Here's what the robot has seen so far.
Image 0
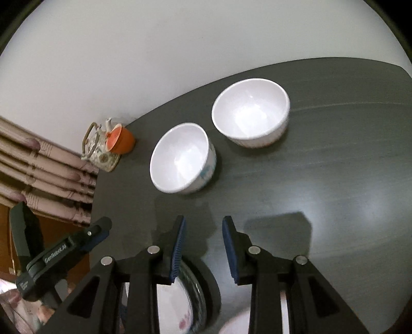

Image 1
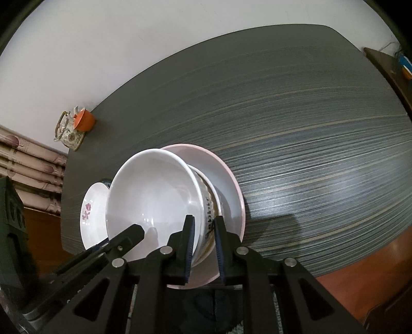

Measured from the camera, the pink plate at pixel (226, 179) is 17 cm away.
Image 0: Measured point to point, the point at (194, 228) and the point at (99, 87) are 47 cm apart.
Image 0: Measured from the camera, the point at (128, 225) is 36 cm away.
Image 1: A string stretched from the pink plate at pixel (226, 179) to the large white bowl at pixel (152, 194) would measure 9 cm.
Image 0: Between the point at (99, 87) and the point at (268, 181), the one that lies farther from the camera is the point at (99, 87).
